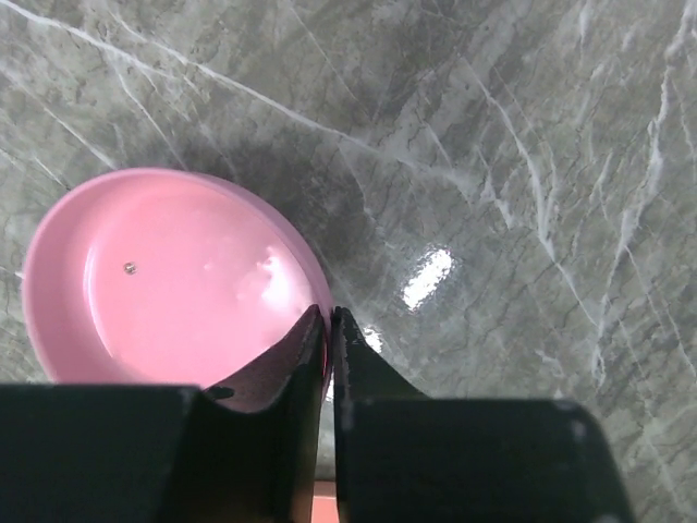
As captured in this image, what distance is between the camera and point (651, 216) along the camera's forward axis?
0.541 feet

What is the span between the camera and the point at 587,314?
17.9 centimetres

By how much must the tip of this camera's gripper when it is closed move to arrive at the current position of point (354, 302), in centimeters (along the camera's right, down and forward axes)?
(0.9, -0.2, 2.8)

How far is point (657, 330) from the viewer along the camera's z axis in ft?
0.60

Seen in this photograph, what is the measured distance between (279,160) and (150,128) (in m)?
0.05

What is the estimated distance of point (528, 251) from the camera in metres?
0.17

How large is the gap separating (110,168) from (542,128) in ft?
0.53

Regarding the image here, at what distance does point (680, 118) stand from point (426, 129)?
0.09m

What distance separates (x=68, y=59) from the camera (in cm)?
14.6

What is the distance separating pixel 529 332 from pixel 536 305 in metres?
0.01

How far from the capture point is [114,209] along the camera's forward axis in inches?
6.11

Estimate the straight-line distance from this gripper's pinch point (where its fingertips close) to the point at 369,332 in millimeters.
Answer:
38

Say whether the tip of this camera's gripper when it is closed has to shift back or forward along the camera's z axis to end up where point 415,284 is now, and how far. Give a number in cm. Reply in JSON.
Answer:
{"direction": "forward", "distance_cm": 2.5}

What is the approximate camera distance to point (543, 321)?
0.18 m

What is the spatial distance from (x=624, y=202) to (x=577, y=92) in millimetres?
47

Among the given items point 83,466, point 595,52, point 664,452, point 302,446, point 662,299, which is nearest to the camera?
point 83,466

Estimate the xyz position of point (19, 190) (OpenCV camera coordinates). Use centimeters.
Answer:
(-12.5, -2.8, 16.1)

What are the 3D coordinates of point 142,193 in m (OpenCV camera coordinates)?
(-0.073, -0.025, 0.152)

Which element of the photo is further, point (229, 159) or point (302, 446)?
point (229, 159)

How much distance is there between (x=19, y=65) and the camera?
0.15 meters

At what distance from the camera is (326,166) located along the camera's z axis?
0.16 meters

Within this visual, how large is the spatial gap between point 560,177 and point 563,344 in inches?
2.90

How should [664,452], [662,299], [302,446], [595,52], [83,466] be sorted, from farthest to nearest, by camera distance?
[664,452] → [662,299] → [595,52] → [302,446] → [83,466]

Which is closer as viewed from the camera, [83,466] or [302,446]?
[83,466]

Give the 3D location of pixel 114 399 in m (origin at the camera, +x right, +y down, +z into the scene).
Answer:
(-0.018, 0.011, 0.033)

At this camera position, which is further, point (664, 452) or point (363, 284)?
point (664, 452)

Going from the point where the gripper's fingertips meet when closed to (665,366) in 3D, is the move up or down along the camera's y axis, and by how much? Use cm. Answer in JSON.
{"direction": "down", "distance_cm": 2.8}
